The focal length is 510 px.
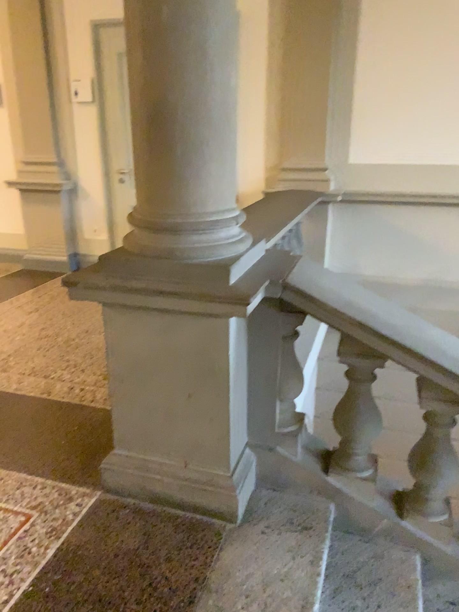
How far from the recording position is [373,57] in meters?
3.86

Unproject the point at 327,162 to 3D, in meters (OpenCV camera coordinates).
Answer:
(0.81, -1.12, 4.15)

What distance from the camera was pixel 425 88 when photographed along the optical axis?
151 inches

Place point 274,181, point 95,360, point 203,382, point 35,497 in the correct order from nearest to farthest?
point 203,382 → point 35,497 → point 95,360 → point 274,181

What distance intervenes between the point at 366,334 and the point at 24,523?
1.42 m

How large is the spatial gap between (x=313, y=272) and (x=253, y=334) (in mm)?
318

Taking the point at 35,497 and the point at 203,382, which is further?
the point at 35,497

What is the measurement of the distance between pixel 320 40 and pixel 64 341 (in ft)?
9.63

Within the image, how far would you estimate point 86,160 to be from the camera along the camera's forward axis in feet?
15.8

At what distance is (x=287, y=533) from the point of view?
5.97 ft

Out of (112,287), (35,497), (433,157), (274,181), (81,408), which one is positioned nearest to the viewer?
(112,287)

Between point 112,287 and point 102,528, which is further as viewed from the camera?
point 102,528

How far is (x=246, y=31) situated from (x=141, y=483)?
3.56m

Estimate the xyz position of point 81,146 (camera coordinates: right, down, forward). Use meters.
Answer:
(-1.39, -1.45, 4.78)

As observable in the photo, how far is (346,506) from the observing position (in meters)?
2.00

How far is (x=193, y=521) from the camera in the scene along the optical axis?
73.7 inches

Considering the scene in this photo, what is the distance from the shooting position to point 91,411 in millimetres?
2596

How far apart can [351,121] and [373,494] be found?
9.87 ft

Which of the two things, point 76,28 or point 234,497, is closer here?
point 234,497

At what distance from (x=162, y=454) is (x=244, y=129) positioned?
308 cm

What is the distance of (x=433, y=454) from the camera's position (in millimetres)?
1888

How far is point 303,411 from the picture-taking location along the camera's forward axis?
7.50ft

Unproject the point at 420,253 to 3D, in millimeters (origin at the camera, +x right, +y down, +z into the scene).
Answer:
(1588, -379, 4188)
